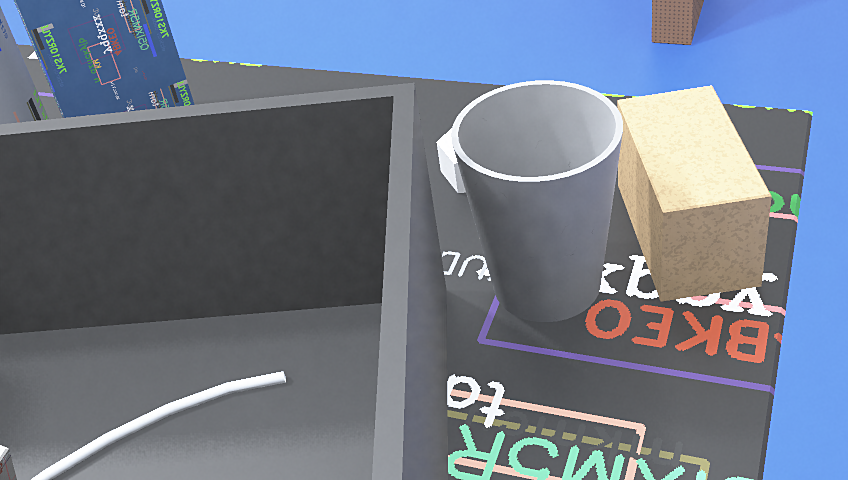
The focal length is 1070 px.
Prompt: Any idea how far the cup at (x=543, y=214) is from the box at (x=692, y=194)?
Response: roughly 7.2 centimetres

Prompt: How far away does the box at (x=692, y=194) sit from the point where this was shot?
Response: roughly 46.8 centimetres

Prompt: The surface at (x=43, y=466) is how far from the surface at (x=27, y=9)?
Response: roughly 21.7 centimetres

